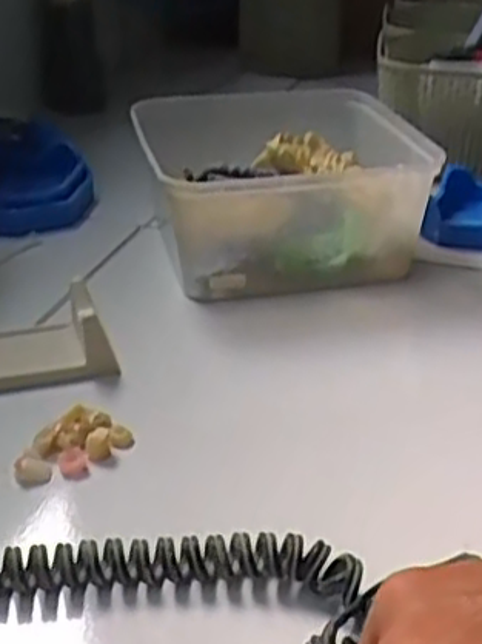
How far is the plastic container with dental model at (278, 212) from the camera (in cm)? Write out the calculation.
Edges: (153, 184), (446, 158)
Real size ~ 17.9 cm
Apparent size = sqrt((446 - 153)**2 + (184 - 158)**2) = 294 px
Focal length ~ 900 px
Depth = focal length * real size / apparent size = 900 * 17.9 / 294 = 54.8 cm
